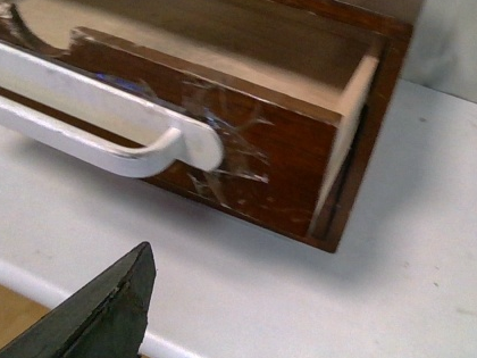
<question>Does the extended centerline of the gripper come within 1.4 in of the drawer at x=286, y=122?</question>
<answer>yes</answer>
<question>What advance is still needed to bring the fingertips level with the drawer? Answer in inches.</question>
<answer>4.2</answer>
